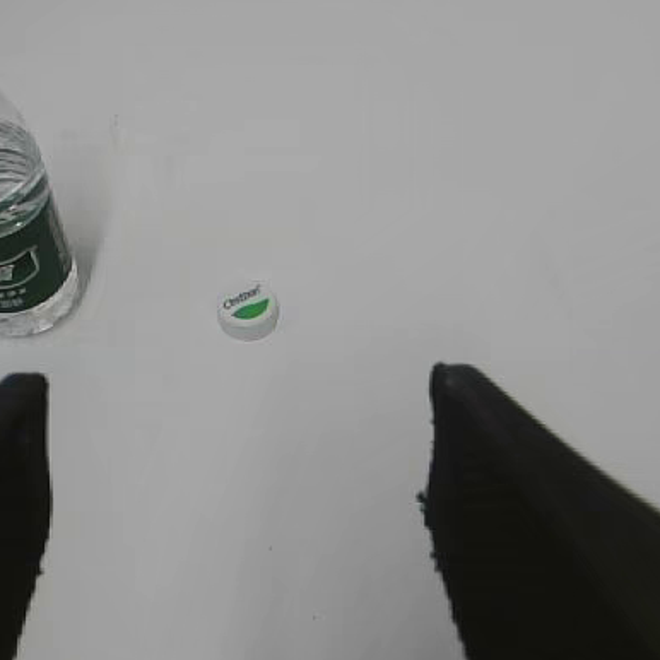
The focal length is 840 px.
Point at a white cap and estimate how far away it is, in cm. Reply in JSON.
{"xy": [250, 305], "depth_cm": 42.2}
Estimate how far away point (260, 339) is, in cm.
42.6
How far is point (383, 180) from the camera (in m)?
0.499
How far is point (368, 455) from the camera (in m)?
0.382
